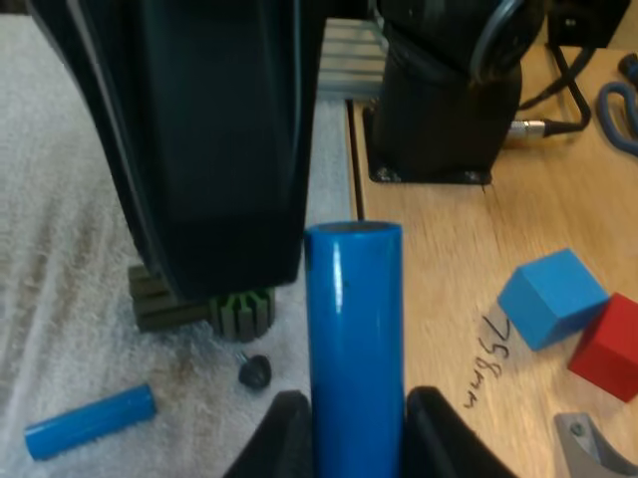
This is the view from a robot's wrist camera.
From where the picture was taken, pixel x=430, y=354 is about thirty-seven centimetres away.
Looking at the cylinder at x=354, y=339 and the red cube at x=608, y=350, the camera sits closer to the cylinder.
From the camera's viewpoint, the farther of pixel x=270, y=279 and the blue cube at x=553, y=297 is the blue cube at x=553, y=297.
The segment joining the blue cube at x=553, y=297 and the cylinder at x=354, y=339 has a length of thirty centimetres.
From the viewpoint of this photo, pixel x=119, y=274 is thirty-nine centimetres away.
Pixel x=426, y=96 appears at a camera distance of forty centimetres.
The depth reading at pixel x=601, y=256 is forty-three centimetres.
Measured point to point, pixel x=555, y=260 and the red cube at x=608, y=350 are six centimetres apart.
